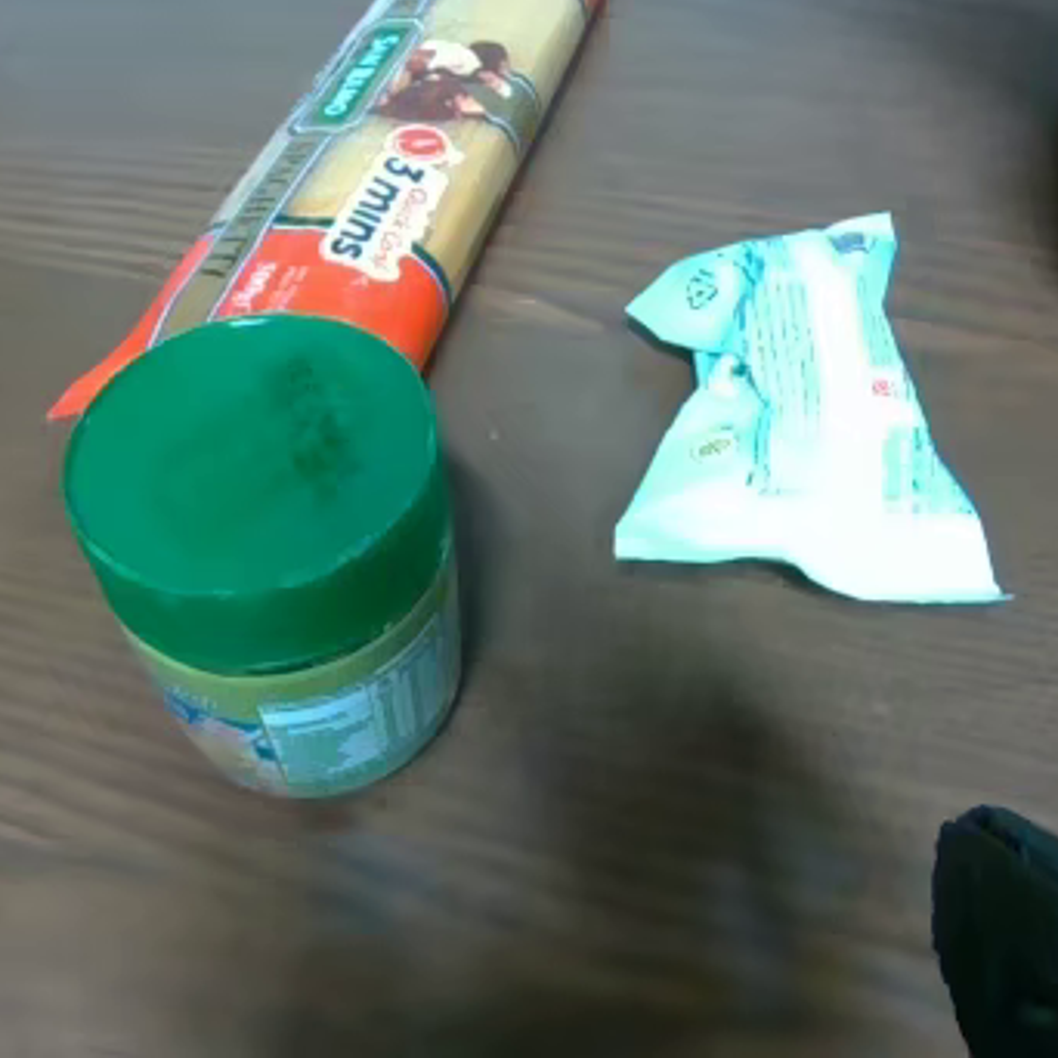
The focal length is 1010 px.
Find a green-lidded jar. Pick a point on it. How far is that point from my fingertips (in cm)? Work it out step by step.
Where the fingertips would meet: at (432, 858), depth ≈ 9.5 cm
Green-lidded jar: at (255, 459), depth ≈ 17.1 cm
Forward = object depth - fingertip depth = 17.1 - 9.5 = 7.6 cm
Right of the fingertips ≈ -3.1 cm
Down from the fingertips ≈ -4.1 cm
Distance = √(forward² + right² + down²) = √(7.6² + (-3.1)² + (-4.1)²) = 9.2 cm
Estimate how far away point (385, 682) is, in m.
0.186
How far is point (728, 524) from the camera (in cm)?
22.5
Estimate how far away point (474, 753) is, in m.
0.223
